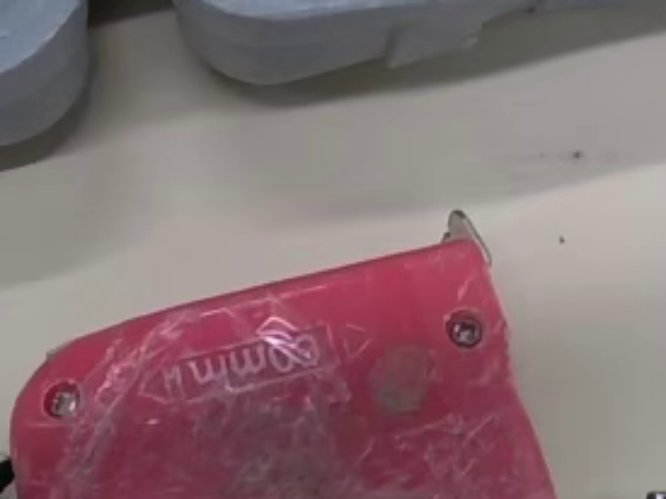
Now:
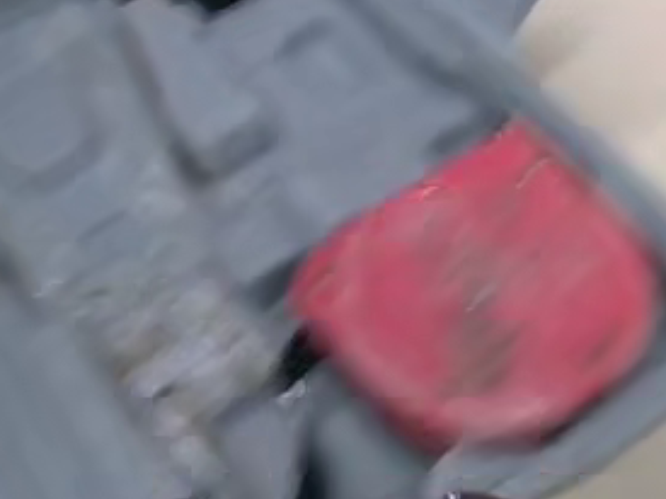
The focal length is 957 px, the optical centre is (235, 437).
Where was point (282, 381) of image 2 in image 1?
out of view
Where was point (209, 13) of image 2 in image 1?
out of view
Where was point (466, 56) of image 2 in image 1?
out of view
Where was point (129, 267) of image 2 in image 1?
out of view
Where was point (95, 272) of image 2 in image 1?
out of view
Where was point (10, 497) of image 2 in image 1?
out of view
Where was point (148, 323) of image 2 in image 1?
out of view
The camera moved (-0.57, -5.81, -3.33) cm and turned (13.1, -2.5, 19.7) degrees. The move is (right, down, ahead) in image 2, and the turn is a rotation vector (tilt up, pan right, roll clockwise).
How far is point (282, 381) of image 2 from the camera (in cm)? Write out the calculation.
In image 1: out of view, so can't triangulate
Depth ≈ 18.8 cm
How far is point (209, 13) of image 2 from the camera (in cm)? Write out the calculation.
In image 1: out of view, so can't triangulate
Depth ≈ 23.6 cm
